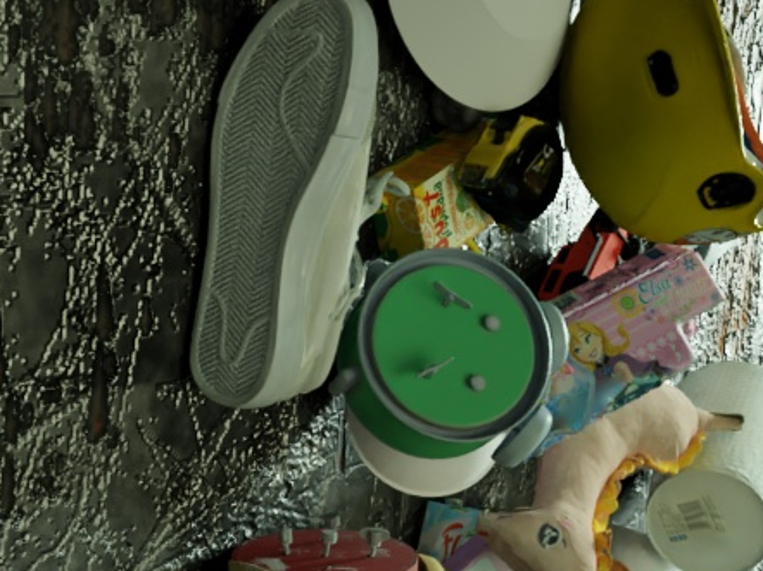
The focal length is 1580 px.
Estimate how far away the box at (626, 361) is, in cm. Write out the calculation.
Edge pixels: (695, 250), (536, 453)
Physical size ≈ 18.4 cm
Apparent size = √((695 − 536)² + (453 − 250)²) = 258 px
Depth = focal length × physical size / apparent size = 1580 × 18.4 / 258 = 112.7 cm
